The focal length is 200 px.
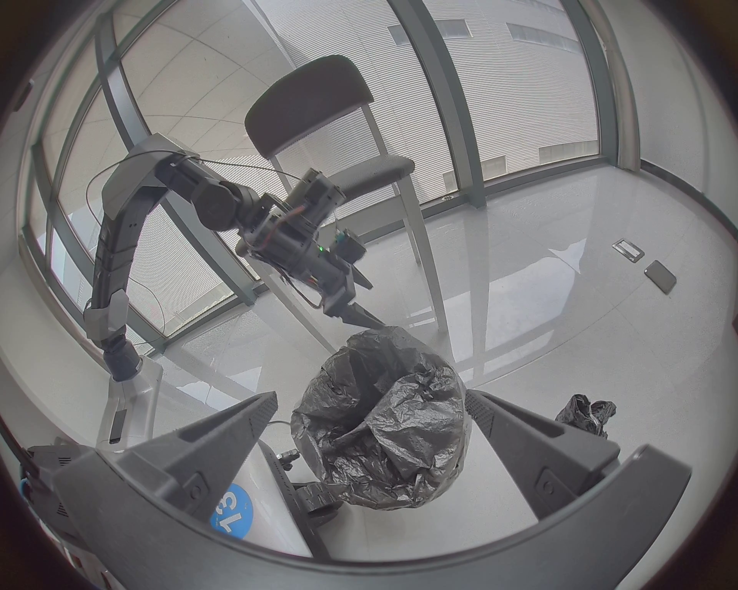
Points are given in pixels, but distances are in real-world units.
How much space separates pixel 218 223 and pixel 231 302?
1308mm

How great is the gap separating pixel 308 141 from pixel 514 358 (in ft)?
3.794

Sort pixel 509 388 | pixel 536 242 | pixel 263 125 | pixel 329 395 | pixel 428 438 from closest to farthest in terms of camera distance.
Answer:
pixel 428 438
pixel 329 395
pixel 509 388
pixel 263 125
pixel 536 242

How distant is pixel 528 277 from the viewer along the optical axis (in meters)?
0.526

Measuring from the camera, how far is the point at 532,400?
314mm

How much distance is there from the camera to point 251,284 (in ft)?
3.917

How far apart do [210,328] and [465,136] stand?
1.953 m

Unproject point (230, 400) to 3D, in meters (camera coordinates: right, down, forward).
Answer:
(-0.561, 0.433, 0.665)

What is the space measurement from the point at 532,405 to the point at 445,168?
44.75 inches

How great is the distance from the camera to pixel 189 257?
3.345 ft

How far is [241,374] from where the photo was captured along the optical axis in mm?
747

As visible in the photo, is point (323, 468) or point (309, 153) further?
point (309, 153)

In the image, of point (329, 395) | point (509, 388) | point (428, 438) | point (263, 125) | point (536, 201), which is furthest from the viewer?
point (536, 201)

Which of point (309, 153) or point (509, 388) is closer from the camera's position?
point (509, 388)

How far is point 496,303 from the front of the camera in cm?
52.2

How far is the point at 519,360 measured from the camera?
38.6cm

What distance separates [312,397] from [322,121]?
2.252 feet

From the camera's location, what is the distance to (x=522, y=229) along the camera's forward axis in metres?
0.684

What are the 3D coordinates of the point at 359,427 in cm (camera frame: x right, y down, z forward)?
(-0.8, 16.3, 21.8)

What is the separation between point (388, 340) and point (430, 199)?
1.027 meters

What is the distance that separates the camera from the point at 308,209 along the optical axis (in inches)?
7.93

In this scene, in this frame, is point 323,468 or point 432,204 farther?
point 432,204

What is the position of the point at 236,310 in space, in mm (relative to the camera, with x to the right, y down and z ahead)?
(-889, 103, 1212)
